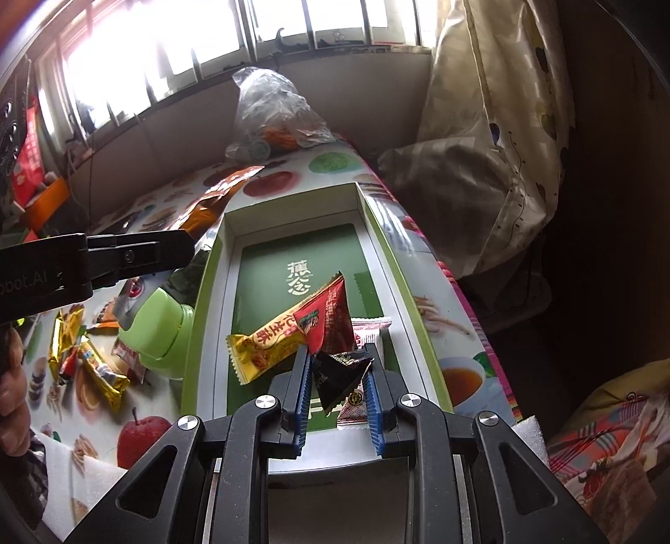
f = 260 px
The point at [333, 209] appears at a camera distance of 10.7 in.
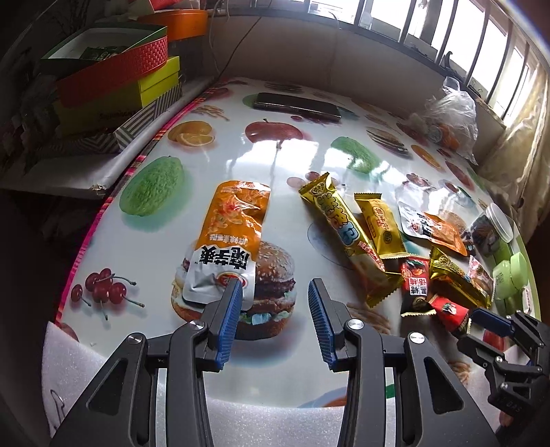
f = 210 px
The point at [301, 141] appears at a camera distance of 10.9 in.
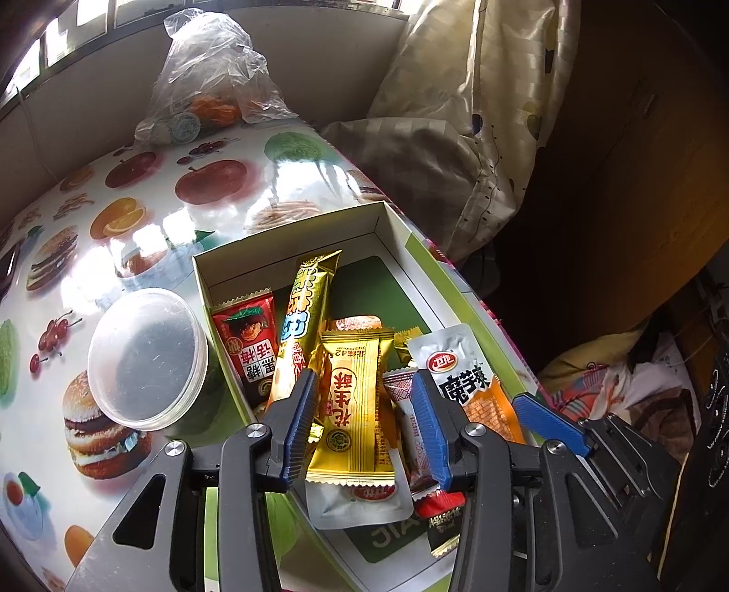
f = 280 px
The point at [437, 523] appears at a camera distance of 4.4 in.
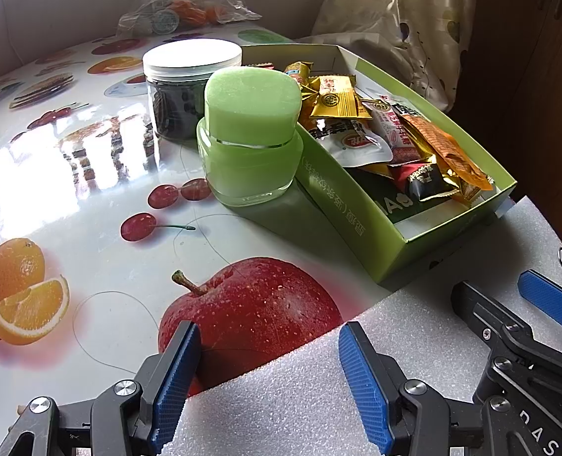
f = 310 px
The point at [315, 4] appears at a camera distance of 24.8 in.
